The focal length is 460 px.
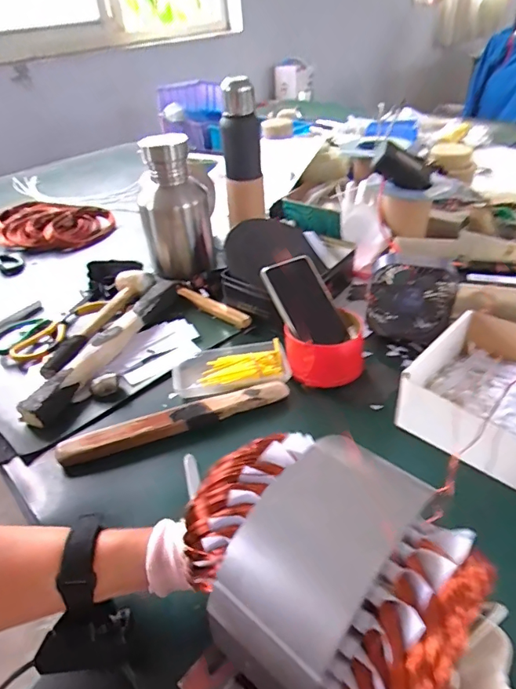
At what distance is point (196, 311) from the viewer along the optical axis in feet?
2.516

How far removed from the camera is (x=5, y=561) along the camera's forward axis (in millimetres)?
342

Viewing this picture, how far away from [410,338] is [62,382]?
0.494m

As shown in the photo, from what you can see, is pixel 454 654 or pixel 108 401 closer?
pixel 454 654

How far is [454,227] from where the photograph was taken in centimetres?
88.4

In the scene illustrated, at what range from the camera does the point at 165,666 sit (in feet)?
1.220

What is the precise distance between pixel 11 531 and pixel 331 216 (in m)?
0.764

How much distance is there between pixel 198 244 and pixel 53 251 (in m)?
0.417

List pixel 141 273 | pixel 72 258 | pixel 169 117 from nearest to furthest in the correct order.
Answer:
pixel 141 273
pixel 72 258
pixel 169 117

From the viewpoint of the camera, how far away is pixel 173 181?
0.775 meters

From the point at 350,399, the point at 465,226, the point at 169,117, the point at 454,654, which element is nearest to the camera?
the point at 454,654

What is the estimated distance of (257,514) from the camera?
251mm

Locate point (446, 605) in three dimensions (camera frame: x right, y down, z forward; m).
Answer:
(0.093, 0.129, 0.228)

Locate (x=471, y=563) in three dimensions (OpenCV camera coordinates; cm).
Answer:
(11.1, 11.4, 24.0)

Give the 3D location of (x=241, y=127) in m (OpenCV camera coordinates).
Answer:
(-0.031, -0.402, 0.855)

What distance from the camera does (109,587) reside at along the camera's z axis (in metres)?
0.356

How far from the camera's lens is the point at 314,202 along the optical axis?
97.7cm

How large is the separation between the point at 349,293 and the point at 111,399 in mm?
435

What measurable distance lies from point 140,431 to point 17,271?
0.619 metres

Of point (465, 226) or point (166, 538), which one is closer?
point (166, 538)

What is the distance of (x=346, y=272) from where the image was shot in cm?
81.7

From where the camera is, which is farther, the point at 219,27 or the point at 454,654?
the point at 219,27

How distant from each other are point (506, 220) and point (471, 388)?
484mm
